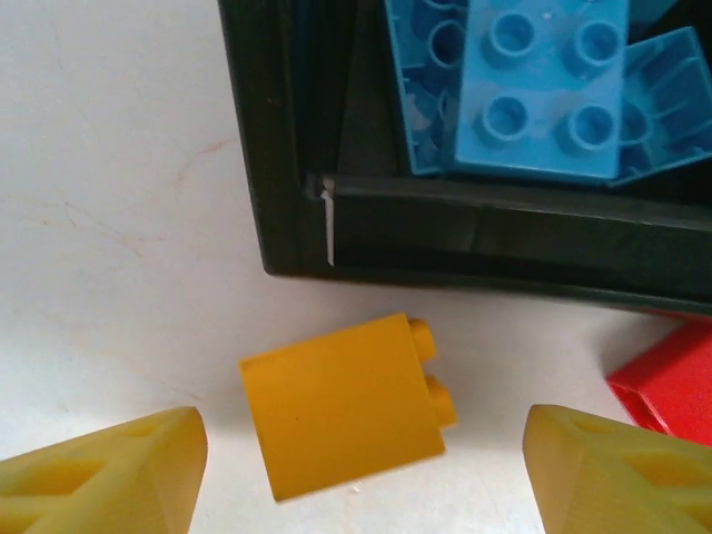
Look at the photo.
<question>Which way would a fan aimed from the red lego at (663, 388) at the yellow brick at (345, 405) push the air, left or right as seen by the camera?
a) left
b) right</question>
<answer>a</answer>
<question>Measuring how far the yellow brick at (345, 405) is from the red lego at (663, 388), with the tape's end hooked on the red lego at (663, 388), which way does the tape run across the photo: right or left?
a) right
b) left</question>
<answer>b</answer>
